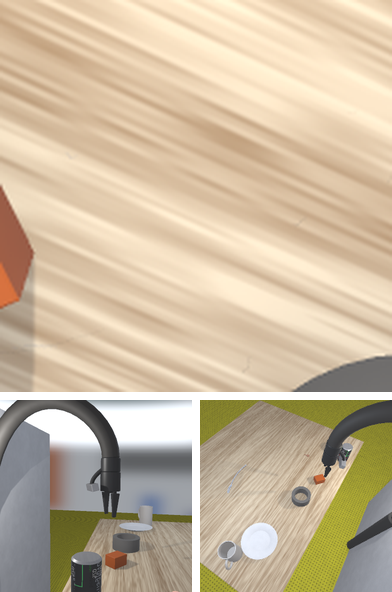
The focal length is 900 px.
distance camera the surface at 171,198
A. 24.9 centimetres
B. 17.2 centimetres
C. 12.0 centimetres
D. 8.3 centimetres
A
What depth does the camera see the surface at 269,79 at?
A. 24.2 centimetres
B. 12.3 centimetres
A
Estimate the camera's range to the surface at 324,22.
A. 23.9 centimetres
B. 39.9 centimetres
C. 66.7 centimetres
A
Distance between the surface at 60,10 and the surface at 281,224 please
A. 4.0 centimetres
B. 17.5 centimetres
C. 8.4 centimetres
C
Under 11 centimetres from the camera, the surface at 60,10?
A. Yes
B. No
B
